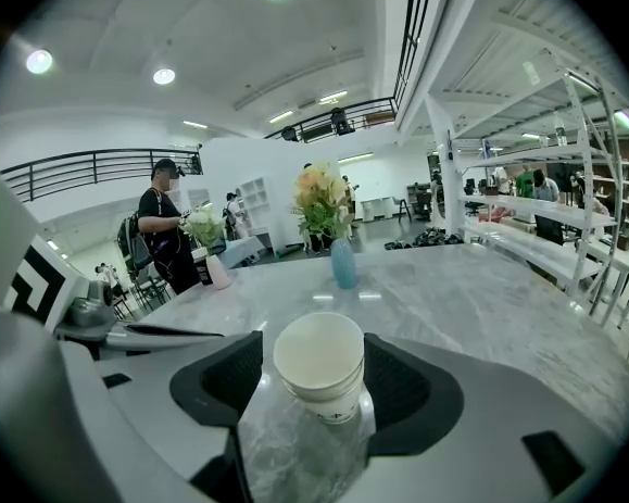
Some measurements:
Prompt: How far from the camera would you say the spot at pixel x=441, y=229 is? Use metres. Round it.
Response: About 2.5 meters

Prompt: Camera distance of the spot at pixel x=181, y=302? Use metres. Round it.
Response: About 0.5 meters

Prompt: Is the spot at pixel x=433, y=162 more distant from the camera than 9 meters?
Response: No

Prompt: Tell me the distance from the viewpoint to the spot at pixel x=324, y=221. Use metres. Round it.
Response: About 0.4 meters

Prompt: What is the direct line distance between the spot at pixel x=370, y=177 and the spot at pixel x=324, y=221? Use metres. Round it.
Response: About 5.3 meters

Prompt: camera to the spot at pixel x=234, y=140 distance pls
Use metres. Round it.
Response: About 3.5 meters

